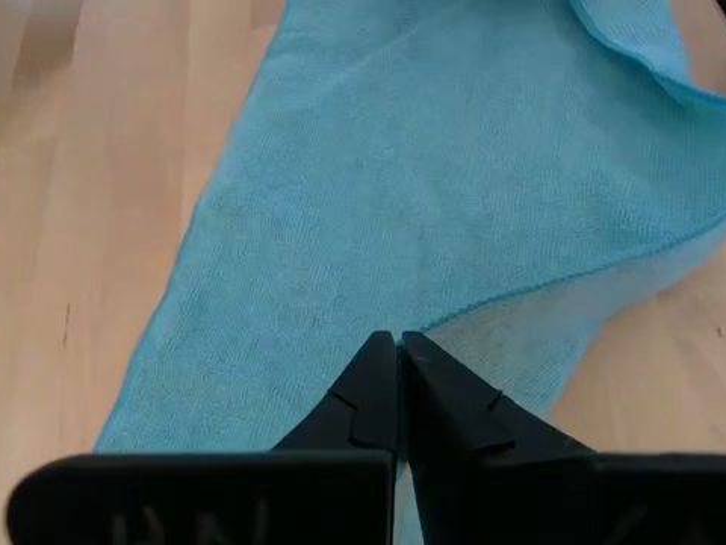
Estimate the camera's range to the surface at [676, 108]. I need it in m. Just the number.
0.257

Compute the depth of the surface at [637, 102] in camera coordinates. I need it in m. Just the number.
0.262

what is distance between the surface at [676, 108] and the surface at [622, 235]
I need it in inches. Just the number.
3.3

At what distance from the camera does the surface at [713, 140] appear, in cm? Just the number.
24.7

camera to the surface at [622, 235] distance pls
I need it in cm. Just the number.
23.1

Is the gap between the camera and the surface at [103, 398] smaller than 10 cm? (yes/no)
no

